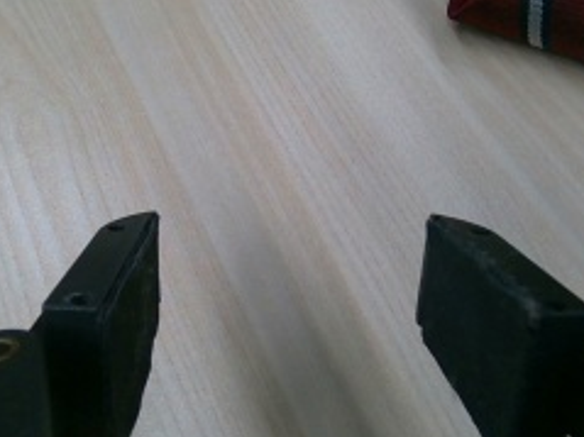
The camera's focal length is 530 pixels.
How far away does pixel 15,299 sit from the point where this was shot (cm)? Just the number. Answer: 14.4
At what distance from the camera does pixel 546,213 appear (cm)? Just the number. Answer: 14.9
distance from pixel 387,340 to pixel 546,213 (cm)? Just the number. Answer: 5.5
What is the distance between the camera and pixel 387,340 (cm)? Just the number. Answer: 14.0
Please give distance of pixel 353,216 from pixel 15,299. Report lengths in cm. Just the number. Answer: 9.8
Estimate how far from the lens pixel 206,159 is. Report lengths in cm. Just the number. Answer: 15.4
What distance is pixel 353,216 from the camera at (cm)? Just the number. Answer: 14.9
